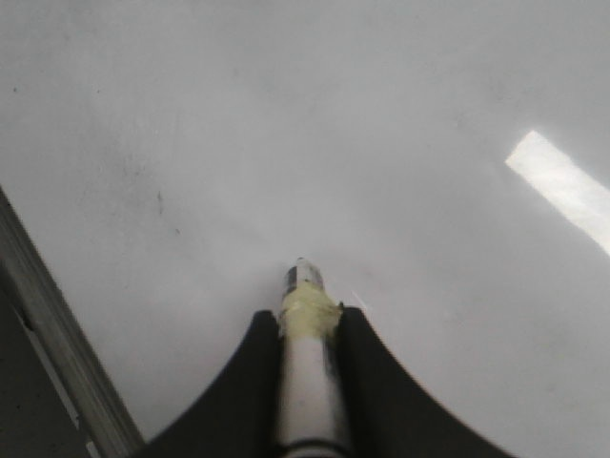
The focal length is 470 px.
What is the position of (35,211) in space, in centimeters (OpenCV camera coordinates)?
(-15.1, -0.4, 26.1)

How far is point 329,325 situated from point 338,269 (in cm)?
10.3

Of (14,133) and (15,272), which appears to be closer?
(15,272)

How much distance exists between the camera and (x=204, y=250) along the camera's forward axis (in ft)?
0.777

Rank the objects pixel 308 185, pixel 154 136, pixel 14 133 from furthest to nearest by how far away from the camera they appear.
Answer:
pixel 14 133 → pixel 154 136 → pixel 308 185

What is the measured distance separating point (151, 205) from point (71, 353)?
8.4 centimetres

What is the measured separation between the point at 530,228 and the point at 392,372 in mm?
150

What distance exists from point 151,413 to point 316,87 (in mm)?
180

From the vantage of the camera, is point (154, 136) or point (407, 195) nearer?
point (407, 195)

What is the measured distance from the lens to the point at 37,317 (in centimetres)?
24.3

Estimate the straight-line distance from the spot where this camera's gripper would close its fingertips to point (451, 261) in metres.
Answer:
0.114

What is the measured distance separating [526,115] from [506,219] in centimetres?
5.0

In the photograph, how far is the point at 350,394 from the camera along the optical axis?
87 mm

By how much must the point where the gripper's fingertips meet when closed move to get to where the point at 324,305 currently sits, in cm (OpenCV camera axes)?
(0.4, -0.8, 1.2)

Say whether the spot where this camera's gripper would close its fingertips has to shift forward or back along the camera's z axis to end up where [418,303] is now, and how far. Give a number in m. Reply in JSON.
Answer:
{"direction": "forward", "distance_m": 0.093}

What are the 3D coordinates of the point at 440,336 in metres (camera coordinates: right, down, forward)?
(0.058, 0.052, 0.206)

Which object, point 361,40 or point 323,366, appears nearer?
point 323,366

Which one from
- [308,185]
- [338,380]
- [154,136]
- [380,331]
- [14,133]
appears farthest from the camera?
[14,133]

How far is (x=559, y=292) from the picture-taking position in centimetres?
19.9

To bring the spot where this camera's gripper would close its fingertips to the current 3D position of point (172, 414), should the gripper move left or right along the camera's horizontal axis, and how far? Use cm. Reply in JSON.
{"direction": "left", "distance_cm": 6.5}

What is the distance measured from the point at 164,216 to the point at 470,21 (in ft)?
0.598

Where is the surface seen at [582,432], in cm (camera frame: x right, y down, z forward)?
(10.9, 8.5, 18.7)

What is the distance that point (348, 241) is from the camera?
8.76 inches

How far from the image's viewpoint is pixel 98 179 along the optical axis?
0.257 metres

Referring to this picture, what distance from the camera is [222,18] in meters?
0.263

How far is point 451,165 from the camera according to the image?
219 millimetres

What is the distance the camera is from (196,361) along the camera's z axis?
226mm
